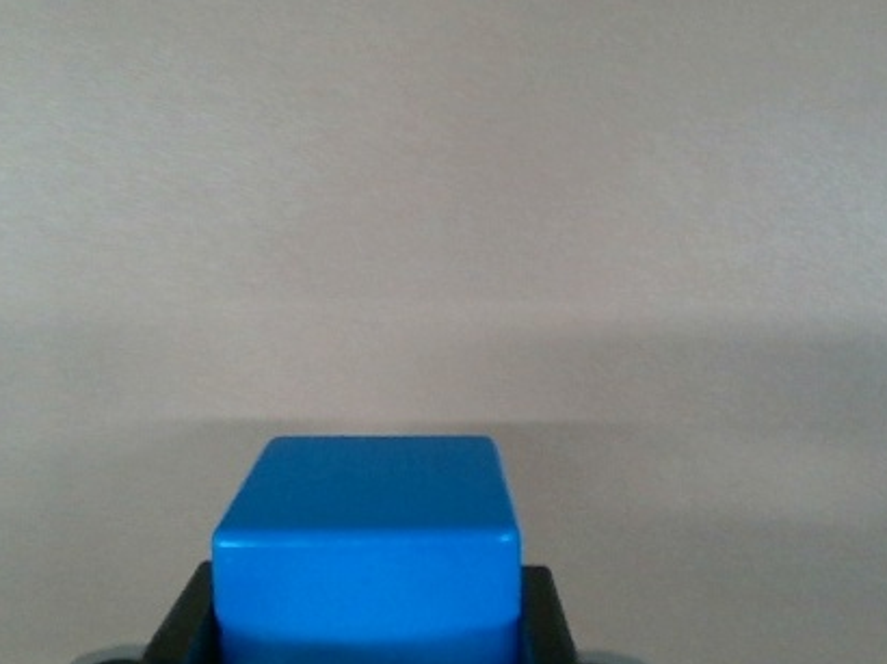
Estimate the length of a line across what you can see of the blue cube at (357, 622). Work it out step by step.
Physical size ~ 4.7 cm
Edge pixels: (217, 622), (518, 622)
Apparent size = 518 - 217 = 301 px
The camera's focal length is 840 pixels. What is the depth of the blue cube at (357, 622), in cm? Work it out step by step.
Depth = focal length * physical size / apparent size = 840 * 4.7 / 301 = 13.1 cm
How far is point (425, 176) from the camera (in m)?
0.234
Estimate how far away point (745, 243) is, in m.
0.236
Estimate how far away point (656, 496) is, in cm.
24.0
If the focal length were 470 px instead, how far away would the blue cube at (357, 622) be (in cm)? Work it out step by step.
Depth = focal length * physical size / apparent size = 470 * 4.7 / 301 = 7.3 cm
